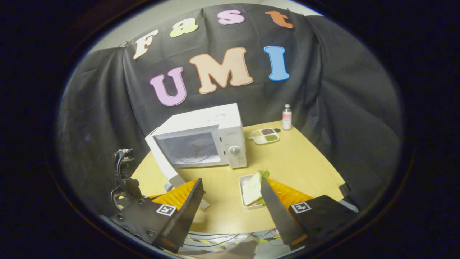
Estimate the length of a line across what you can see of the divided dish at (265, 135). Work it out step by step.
Physical span ≈ 18.9 cm
Edges: (250, 138), (278, 134)
Span in the image = √((278 − 250)² + (138 − 134)²) = 28 px
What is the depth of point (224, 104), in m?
0.800
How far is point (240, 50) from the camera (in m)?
0.577
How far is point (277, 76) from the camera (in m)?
0.694
